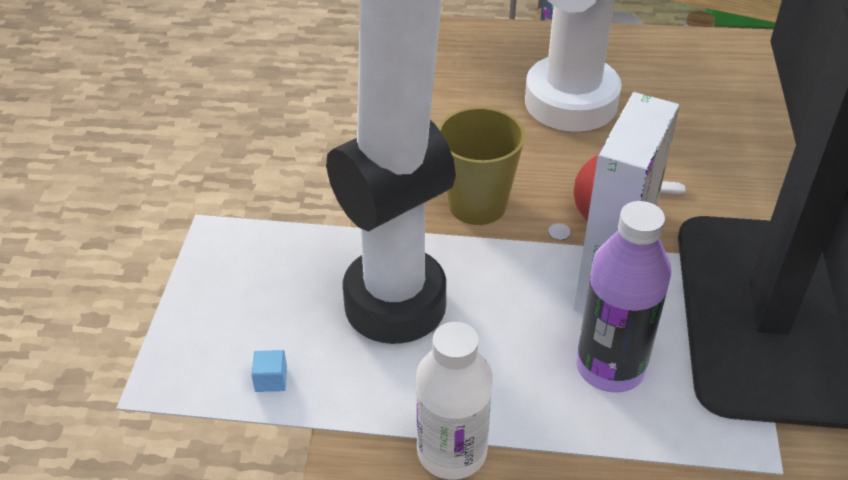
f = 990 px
So how far away from us is the coin at (559,232) in this picture?
=> 90 centimetres.
Which one is less deep in the scene, the point at (65,66) or the bottle at (624,301)?
=> The bottle at (624,301) is closer to the camera.
Find which of the point at (149,94) and the cup at (482,178) lies farther from the camera.
=> The point at (149,94) sits farther back.
does the cube at (269,370) sit closer to the lens than the point at (324,73) does
Answer yes or no.
=> yes
